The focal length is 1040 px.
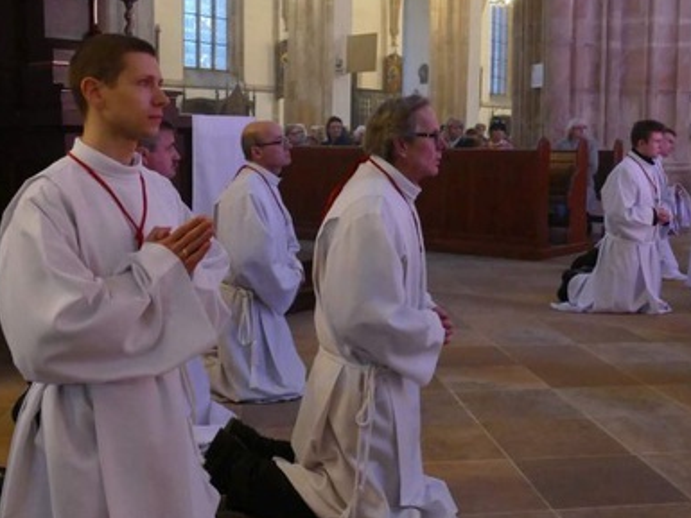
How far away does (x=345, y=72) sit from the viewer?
78.4 ft

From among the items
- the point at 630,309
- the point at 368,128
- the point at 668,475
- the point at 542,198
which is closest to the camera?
the point at 368,128

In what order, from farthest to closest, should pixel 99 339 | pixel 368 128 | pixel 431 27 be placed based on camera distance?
pixel 431 27, pixel 368 128, pixel 99 339

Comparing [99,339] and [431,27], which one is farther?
[431,27]

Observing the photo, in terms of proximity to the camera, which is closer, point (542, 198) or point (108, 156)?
point (108, 156)

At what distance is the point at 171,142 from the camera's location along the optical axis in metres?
5.15

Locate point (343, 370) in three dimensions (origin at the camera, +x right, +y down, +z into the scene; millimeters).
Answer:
(-4, 369, 3454)

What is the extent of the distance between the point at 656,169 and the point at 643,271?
0.93 meters

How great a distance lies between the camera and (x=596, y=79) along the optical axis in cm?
1313

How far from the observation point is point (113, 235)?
2468mm

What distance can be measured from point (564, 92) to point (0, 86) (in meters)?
8.28

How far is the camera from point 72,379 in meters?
2.32

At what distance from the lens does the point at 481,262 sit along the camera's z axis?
35.6 ft

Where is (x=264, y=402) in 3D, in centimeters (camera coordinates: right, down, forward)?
(-41, 73, 534)

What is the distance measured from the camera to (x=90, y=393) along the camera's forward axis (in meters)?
2.45

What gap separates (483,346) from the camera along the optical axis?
659cm

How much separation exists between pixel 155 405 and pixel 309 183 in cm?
1065

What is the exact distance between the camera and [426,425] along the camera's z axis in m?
4.83

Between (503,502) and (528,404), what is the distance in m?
1.43

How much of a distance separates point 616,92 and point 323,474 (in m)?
10.6

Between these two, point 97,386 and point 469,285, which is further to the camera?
point 469,285

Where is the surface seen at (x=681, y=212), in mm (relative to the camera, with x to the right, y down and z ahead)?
(3559, -494, 10819)

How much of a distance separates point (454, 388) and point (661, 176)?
12.2 feet
